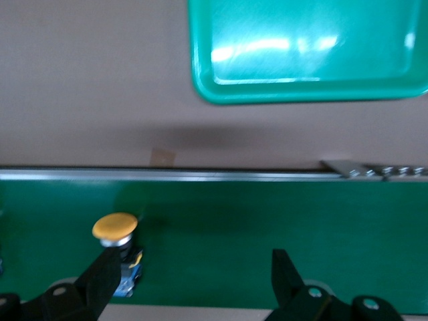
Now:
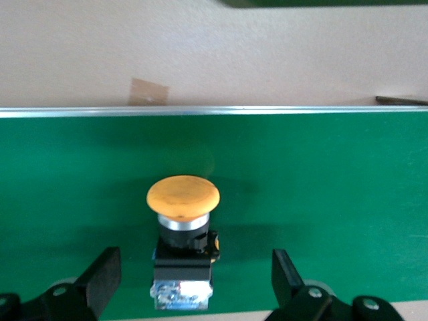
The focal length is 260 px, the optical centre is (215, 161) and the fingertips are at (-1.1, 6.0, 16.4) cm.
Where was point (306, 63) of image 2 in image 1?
[270, 139]
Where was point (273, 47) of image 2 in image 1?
[246, 130]
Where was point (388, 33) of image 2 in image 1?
[325, 120]
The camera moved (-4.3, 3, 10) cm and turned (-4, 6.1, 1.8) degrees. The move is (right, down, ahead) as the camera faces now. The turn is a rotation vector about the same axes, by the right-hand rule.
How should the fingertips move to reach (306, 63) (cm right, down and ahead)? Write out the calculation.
In image 1: (270, 139)
Lens distortion: small
With the camera's turn undone = (270, 139) rotated by (4, -6.1, -1.8) degrees = (241, 120)
Shift in x = 241 − 306 = -65 px
Pixels from centre = 241 − 215 = 26 px
Depth = (focal length × move right − pixels from centre × move ahead) / shift = (260 × (-4.3) − 26 × 10) / (-65) = (-1118 − 260) / (-65) = -1378 / (-65) = 21.2 cm
Right of the camera = (x − centre x) × depth / focal length = (306 − 215) × 21.2 / 260 = 7.4 cm
Down from the camera = (y − centre y) × depth / focal length = (63 − 161) × 21.2 / 260 = -8.0 cm
From the fingertips = (right, down, depth) − fingertips = (7.4, -8.0, 21.2) − (-1.1, 6.0, 16.4) = (8.5, -14.0, 4.8) cm
Is that point where the fingertips would close? no
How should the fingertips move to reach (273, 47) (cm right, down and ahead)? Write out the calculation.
In image 1: (246, 130)
Lens distortion: small
With the camera's turn undone = (246, 130) rotated by (4, -6.1, -1.8) degrees = (217, 111)
Shift in y = 111 − 47 = 64 px
Pixels from centre = 111 − 161 = -50 px
Depth = (focal length × move down − pixels from centre × move ahead) / shift = (260 × 3 − (-50) × 10) / 64 = (780 − (-500)) / 64 = 1280 / 64 = 20.0 cm
Right of the camera = (x − centre x) × depth / focal length = (273 − 215) × 20.0 / 260 = 4.5 cm
Down from the camera = (y − centre y) × depth / focal length = (47 − 161) × 20.0 / 260 = -8.8 cm
From the fingertips = (right, down, depth) − fingertips = (4.5, -8.8, 20.0) − (-1.1, 6.0, 16.4) = (5.6, -14.8, 3.6) cm
Is that point where the fingertips would close? no
